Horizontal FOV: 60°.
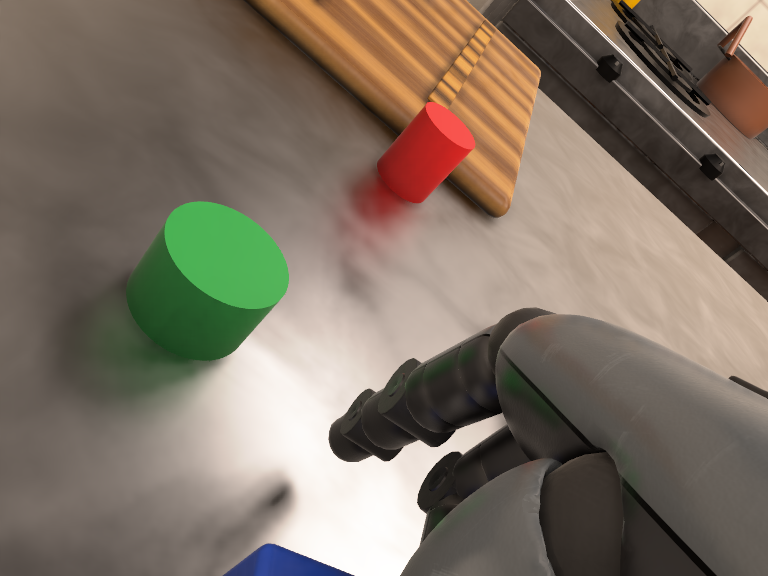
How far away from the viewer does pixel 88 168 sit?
24.2cm

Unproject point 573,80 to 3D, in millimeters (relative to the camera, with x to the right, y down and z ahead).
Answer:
(424, -464, 1489)

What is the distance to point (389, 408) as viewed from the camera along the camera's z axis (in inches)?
6.68

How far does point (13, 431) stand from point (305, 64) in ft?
0.989

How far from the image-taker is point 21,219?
211mm

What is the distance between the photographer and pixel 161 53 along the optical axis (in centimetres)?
31.9

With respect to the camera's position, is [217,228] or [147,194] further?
[147,194]

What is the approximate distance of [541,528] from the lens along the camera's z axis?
8.2 centimetres

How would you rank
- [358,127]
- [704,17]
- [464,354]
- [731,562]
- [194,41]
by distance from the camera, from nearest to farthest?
[731,562], [464,354], [194,41], [358,127], [704,17]

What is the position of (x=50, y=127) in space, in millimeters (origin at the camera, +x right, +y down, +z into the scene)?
(-122, -59, 243)

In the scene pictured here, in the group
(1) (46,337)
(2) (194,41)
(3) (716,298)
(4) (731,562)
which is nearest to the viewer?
(4) (731,562)

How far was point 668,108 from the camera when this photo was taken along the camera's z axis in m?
1.497

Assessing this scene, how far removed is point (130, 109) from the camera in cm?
27.8

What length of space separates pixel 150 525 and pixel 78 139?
0.485ft

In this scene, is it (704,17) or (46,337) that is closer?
(46,337)

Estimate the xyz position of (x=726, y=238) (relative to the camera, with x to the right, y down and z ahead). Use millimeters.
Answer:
(839, -121, 1632)

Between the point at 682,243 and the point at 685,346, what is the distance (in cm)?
23.9

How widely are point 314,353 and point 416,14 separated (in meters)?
0.405

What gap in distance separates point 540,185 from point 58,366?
1.432 feet

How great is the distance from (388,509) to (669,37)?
7.747 ft

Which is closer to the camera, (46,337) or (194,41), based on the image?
(46,337)

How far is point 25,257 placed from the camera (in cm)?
20.3

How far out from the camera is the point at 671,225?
2.453 ft
